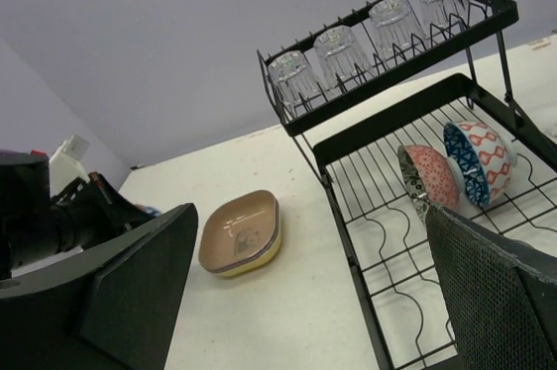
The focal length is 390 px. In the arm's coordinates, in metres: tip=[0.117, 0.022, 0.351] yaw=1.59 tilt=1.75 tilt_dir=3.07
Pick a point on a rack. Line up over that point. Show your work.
Rack: pixel (403, 67)
Spot straight below the gripper: below the picture
Gap right in the picture ~ 0.052 m
Gap up in the picture ~ 0.251 m
Picture right, in the arm's axes = (cos(yaw), sin(yaw)) = (cos(1.59), sin(1.59)) = (-0.019, 1.000)
Picture up, in the arm's axes = (-sin(yaw), cos(yaw)) = (-1.000, -0.019)
Move = gap right * picture right + gap up * picture up = 0.052 * (-0.019, 1.000) + 0.251 * (-1.000, -0.019) = (-0.252, 0.047) m
Goal = tip + move = (0.117, 0.022) + (-0.252, 0.047) = (-0.135, 0.069) m
Distance to move = sqrt((-0.252)**2 + 0.047**2) = 0.256 m
Lined up already (within 0.02 m)? 0.256 >= 0.02, so no
